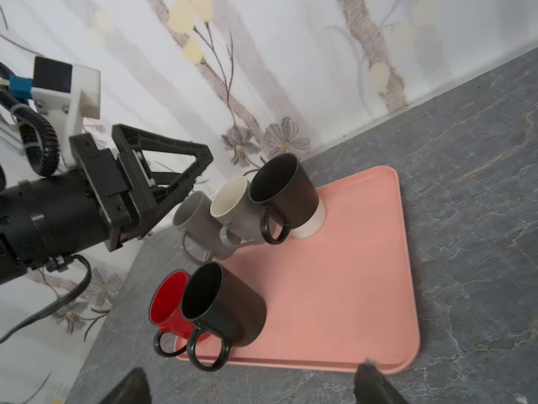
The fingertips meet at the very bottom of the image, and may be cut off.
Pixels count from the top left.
left or right from the fingertips to the handle @ (198, 330): Left
gap fingertips the pink tray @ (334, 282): 28.2 centimeters
forward gap from the gripper tips along the gripper's pointing direction to the handle @ (198, 330): 19.6 centimeters
fingertip closer (the red cup or the mug @ (222, 305)): The mug
